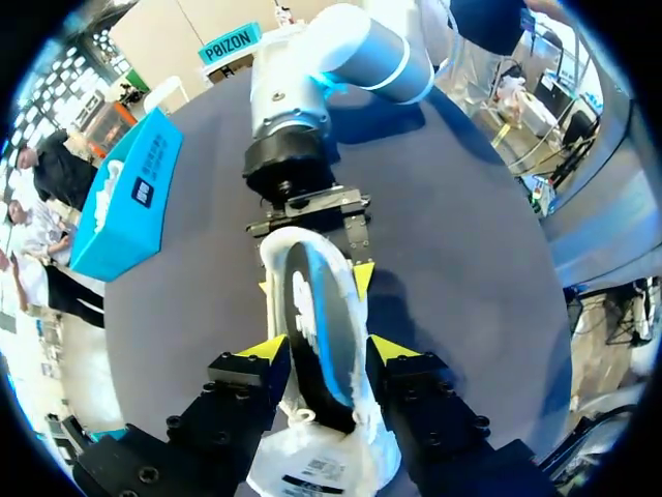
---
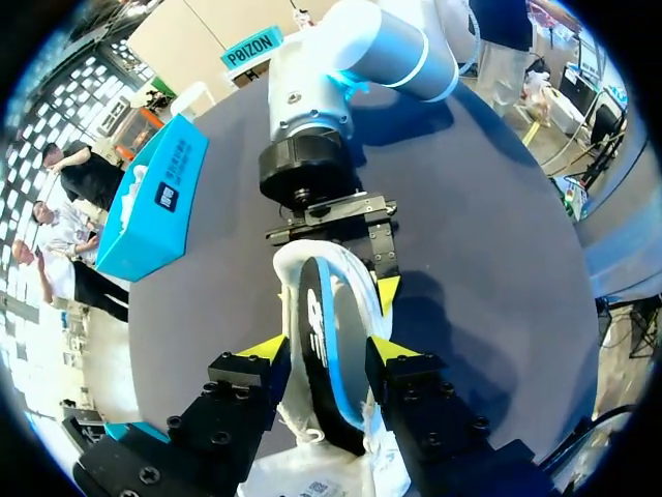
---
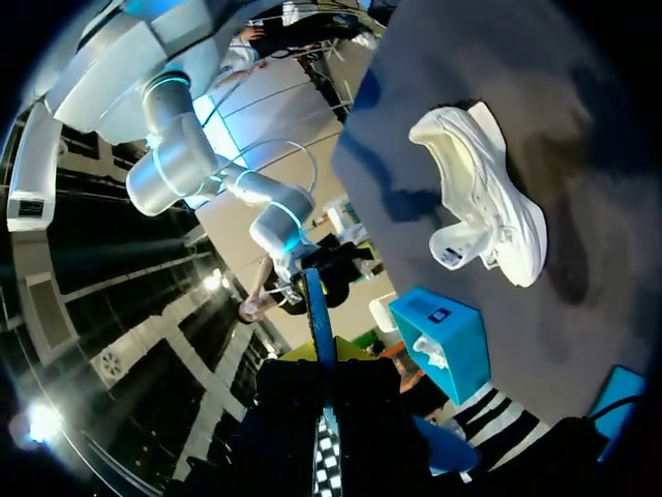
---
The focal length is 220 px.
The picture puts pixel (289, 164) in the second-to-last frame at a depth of 0.137 meters.
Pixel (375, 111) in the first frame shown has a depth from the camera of 0.330 meters.
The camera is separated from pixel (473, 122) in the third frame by 0.196 meters.
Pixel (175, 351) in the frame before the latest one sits 0.303 meters from the camera.
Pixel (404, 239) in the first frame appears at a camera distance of 0.252 meters.
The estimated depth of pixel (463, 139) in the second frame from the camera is 0.249 meters.
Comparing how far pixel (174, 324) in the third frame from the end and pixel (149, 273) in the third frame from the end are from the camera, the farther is pixel (149, 273) in the third frame from the end.
